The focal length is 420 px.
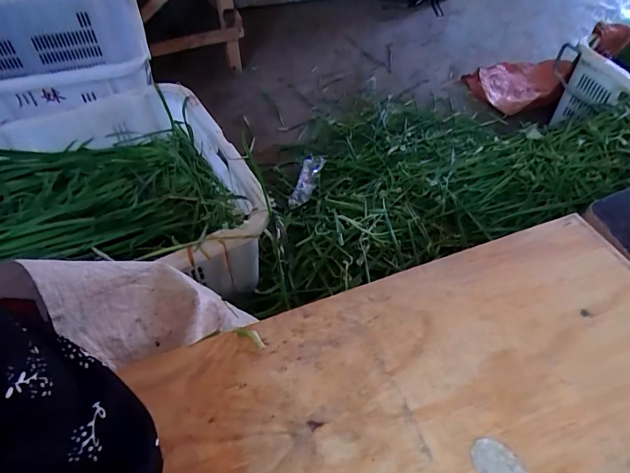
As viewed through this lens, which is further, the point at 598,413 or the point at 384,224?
the point at 384,224

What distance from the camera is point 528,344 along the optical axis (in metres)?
0.384

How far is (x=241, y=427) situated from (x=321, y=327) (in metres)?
0.108

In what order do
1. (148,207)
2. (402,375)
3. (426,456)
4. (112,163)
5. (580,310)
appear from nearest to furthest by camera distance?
(426,456) < (402,375) < (580,310) < (148,207) < (112,163)

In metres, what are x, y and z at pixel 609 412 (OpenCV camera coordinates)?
(0.242, 0.145, 0.346)

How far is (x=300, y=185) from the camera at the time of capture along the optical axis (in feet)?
3.709

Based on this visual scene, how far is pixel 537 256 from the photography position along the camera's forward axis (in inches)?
17.67

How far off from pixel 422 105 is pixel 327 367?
139.9 cm

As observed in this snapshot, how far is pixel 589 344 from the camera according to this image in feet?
1.266

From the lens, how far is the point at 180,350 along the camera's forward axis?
371 mm

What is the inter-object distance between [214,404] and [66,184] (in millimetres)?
636

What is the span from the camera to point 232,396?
13.63 inches

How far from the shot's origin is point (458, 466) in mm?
317

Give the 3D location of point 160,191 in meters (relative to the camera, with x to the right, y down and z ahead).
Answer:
(-0.305, -0.089, 0.830)

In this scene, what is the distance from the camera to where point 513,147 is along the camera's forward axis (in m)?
1.041

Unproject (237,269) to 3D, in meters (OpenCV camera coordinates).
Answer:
(-0.146, 0.061, 0.790)

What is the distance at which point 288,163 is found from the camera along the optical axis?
125.1 centimetres

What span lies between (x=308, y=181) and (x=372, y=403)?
2.990 feet

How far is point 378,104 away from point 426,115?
0.565ft

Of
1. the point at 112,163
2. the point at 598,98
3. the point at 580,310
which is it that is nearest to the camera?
the point at 580,310

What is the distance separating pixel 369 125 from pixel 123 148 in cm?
80.9

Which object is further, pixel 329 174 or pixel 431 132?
pixel 431 132

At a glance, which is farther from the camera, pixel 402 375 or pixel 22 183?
pixel 22 183
